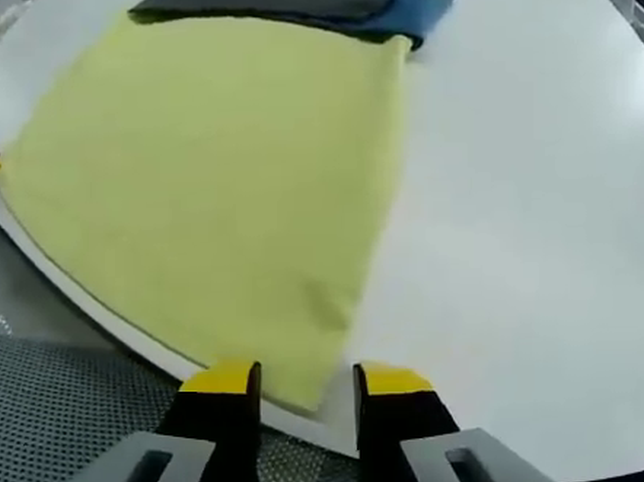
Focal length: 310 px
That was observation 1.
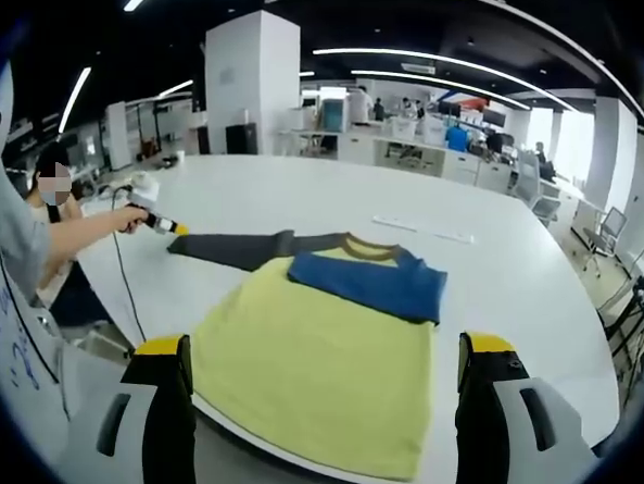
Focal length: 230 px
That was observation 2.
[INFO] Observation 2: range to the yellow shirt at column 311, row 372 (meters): 0.271
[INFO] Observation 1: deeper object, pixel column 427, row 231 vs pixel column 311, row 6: pixel column 311, row 6
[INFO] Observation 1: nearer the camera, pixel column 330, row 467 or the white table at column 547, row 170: pixel column 330, row 467
